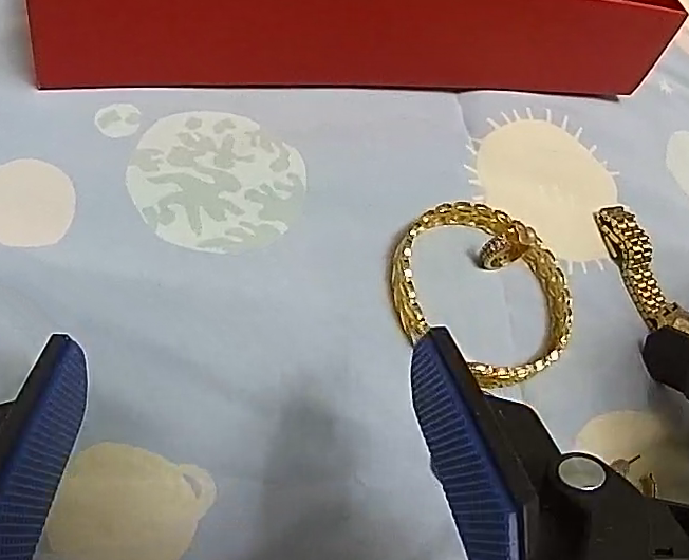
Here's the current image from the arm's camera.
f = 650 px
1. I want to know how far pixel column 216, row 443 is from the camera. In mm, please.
152 mm
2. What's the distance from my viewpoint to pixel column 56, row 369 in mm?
102 mm
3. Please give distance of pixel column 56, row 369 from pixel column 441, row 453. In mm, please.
66 mm
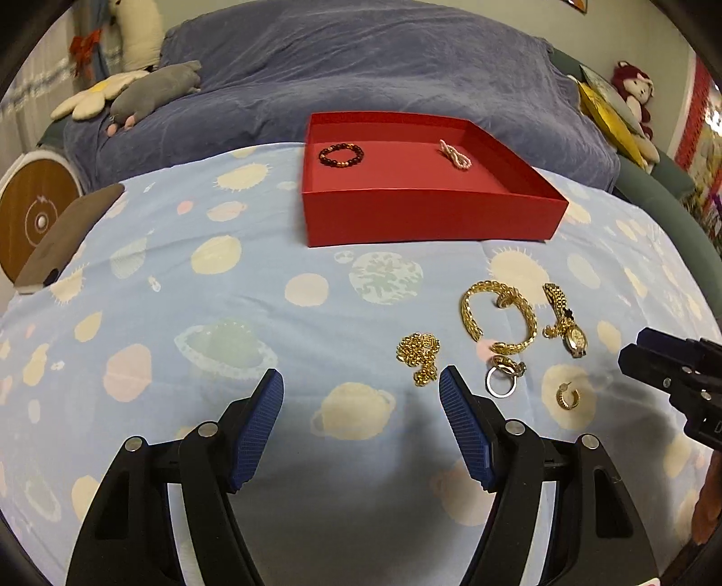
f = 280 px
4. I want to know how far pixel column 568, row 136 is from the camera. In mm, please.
686 mm
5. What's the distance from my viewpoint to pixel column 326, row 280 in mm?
192 mm
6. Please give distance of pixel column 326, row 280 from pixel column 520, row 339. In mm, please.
141 mm
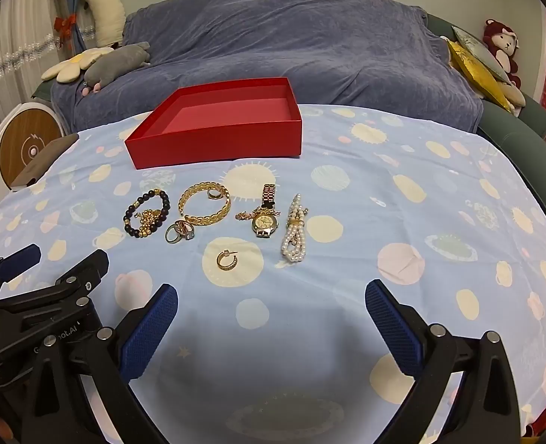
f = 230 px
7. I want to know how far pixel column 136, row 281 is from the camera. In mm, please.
175 mm
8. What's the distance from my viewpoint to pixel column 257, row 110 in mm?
401 mm
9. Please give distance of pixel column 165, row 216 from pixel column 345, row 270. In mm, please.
185 mm
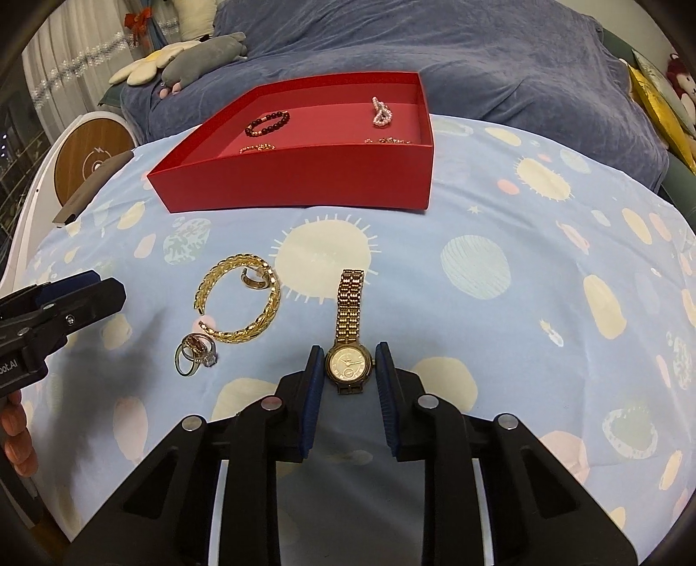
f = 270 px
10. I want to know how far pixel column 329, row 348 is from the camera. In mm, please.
131 mm
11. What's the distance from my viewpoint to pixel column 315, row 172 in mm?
163 mm
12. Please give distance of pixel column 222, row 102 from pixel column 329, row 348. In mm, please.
963 mm
